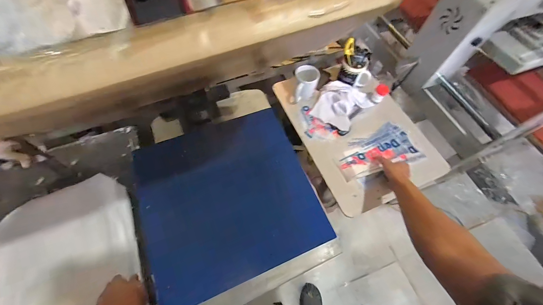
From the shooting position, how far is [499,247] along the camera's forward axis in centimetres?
133.4

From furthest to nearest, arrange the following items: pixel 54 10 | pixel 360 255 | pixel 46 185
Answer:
pixel 360 255 → pixel 54 10 → pixel 46 185

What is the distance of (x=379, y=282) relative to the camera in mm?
1239

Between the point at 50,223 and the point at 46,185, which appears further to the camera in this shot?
the point at 46,185

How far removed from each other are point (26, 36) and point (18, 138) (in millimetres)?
381

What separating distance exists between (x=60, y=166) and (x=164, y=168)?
0.315 meters

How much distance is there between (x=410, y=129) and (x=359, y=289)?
36.08 inches

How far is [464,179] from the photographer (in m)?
1.383

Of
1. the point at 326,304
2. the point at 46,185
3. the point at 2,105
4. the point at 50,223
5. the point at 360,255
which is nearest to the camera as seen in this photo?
the point at 2,105

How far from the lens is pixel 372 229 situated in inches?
52.48

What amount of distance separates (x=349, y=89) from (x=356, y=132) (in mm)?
164

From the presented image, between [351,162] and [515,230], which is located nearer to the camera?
[351,162]

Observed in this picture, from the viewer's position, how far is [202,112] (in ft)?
2.293

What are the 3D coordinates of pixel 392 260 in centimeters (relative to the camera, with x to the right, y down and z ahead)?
(67.2, 60.2, 127.8)

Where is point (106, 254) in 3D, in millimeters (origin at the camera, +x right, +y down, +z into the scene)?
(-396, 244, 551)

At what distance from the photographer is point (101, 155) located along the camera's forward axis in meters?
0.708

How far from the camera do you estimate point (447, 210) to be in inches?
55.71

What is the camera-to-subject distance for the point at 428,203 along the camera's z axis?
19.54 inches

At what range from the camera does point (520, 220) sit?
4.382 ft

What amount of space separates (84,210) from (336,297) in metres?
1.179

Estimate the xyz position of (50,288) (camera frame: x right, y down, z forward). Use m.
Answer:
(-0.501, 0.309, 0.521)

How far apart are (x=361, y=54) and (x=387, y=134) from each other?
0.283 meters

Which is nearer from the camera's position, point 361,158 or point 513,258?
point 361,158
